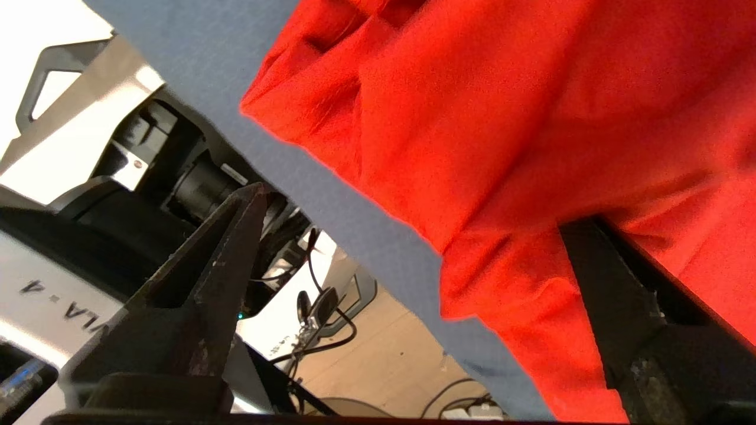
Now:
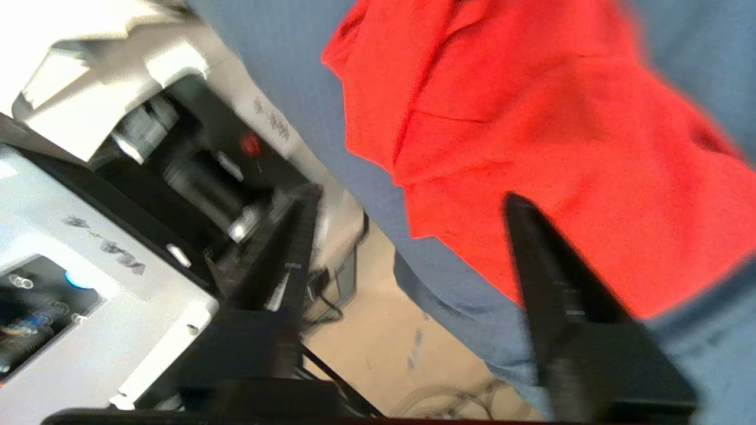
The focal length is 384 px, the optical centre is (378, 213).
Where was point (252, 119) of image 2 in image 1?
hidden
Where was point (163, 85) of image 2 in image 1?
[151, 91]
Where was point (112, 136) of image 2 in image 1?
[112, 142]
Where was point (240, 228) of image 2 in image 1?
hidden
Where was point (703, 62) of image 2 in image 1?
out of view
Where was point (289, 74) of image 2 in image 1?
[219, 125]
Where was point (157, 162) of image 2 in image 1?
[162, 168]
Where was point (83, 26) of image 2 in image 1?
[67, 31]
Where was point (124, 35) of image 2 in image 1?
[108, 38]
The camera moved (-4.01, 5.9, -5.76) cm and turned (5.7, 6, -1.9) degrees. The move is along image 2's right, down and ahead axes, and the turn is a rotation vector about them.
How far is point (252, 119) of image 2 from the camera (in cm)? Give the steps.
Same point in image 1: hidden, so can't triangulate
Depth by eye ≈ 57.1 cm
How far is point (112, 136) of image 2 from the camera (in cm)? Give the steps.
Same point in image 1: (112, 142)
Lens distortion: small
Without the rotation = (112, 142) rotated by (-5.7, -6, 1.9) degrees = (55, 167)
Parallax in x = 55 − 112 = -57 px
Pixels from centre = 55 − 378 = -323 px
Depth = (focal length × move right − pixels from centre × move ahead) / parallax = (384 × (-4.01) − (-323) × (-5.76)) / (-57) = (-1539.84 − 1860.48) / (-57) = -3400.32 / (-57) = 59.7 cm
